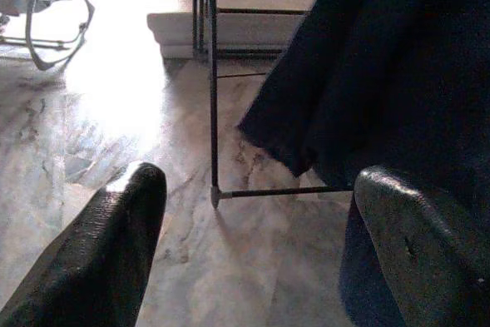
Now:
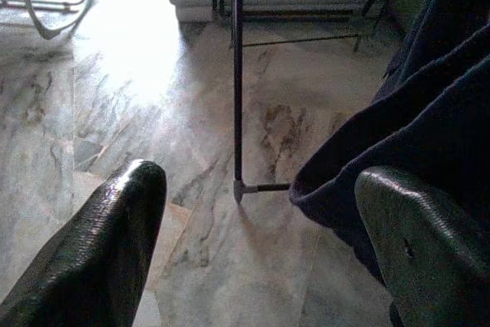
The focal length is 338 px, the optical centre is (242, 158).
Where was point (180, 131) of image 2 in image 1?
[162, 149]
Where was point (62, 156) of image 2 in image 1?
[54, 169]
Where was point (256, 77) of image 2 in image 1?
[231, 104]
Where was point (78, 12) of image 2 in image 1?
[71, 49]
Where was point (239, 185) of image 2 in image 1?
[215, 191]
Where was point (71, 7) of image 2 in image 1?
[64, 45]
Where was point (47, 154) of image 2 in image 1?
[39, 168]
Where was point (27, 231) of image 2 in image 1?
[19, 235]
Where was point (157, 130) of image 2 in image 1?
[142, 148]
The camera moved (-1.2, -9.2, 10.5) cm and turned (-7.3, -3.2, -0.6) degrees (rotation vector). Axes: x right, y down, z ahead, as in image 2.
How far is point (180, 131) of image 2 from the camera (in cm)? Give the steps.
In image 1: (162, 149)
Lens distortion: small
Corrected for the turn = (162, 149) rotated by (7.3, 3.2, 0.6) degrees = (181, 105)
Disparity in y = 105 - 131 = -26 px
Pixels from centre = 105 - 158 = -53 px
Depth = (focal length * move down - pixels from centre * move ahead) / disparity = (338 * (-9.2) - (-53) * 10.5) / (-26) = (-3109.6 - (-556.5)) / (-26) = -2553.1 / (-26) = 98.2 cm
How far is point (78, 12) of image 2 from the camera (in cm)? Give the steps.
In image 1: (71, 49)
Lens distortion: small
Corrected for the turn = (71, 49) rotated by (7.3, 3.2, 0.6) degrees = (88, 1)
Disparity in y = 1 - 12 = -11 px
Pixels from centre = 1 - 158 = -157 px
Depth = (focal length * move down - pixels from centre * move ahead) / disparity = (338 * (-9.2) - (-157) * 10.5) / (-11) = (-3109.6 - (-1648.5)) / (-11) = -1461.1 / (-11) = 132.8 cm
